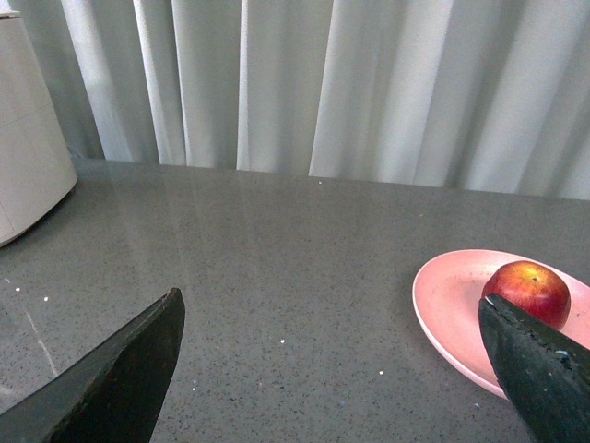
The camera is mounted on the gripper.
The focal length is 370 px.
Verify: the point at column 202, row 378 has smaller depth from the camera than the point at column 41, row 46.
Yes.
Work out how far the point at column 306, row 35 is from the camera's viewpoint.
~0.62 m.
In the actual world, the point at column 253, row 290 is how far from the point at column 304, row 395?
~0.15 m.
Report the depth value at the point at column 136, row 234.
~0.56 m.
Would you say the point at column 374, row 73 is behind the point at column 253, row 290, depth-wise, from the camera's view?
Yes.
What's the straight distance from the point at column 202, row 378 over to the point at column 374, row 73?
~0.55 m.
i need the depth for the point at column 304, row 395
~0.34 m.
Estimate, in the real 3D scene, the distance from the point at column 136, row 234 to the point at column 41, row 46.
~0.45 m.
